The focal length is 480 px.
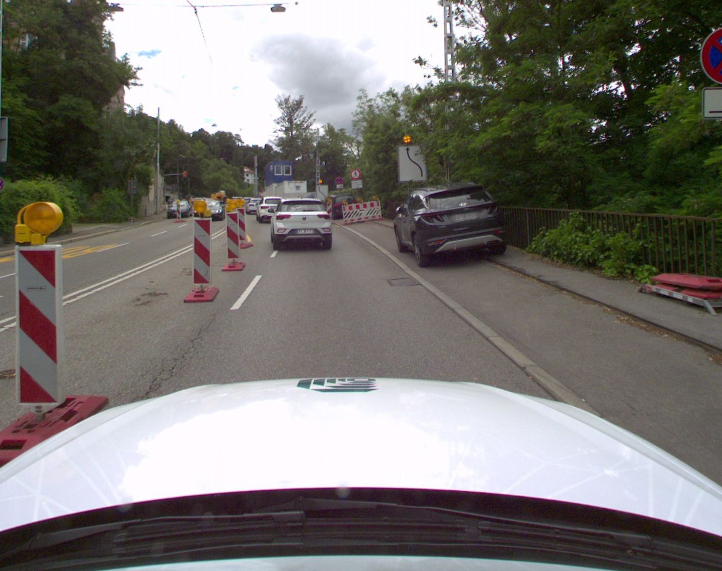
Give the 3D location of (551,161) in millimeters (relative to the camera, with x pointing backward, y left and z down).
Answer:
(-10767, -4246, -2757)

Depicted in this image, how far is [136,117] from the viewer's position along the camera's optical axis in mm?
34911

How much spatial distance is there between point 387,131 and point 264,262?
1907cm

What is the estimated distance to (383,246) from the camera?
48.1 feet

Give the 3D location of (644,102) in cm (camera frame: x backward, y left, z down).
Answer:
(-745, -444, -284)

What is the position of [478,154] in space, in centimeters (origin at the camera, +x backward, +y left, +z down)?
(-1178, -291, -321)

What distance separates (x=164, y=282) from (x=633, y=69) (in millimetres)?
14135

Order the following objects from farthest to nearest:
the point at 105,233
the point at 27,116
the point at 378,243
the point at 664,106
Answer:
1. the point at 27,116
2. the point at 105,233
3. the point at 378,243
4. the point at 664,106

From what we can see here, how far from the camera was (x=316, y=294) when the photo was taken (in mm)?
7755

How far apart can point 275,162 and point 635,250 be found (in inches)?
2105

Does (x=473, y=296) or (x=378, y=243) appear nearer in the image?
(x=473, y=296)

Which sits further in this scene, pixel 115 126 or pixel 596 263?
pixel 115 126

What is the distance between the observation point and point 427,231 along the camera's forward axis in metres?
9.80

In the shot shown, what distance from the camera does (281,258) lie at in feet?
40.2

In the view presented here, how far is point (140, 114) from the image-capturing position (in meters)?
34.8

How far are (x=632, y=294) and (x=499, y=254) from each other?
13.5ft

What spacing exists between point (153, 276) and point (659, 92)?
9571 millimetres

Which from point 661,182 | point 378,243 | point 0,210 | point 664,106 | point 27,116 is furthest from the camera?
point 27,116

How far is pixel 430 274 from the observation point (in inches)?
376

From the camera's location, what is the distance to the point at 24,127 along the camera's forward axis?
29.1m

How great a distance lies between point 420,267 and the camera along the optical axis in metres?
10.3

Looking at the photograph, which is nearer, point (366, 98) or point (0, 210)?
point (0, 210)

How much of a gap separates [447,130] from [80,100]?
2826 cm
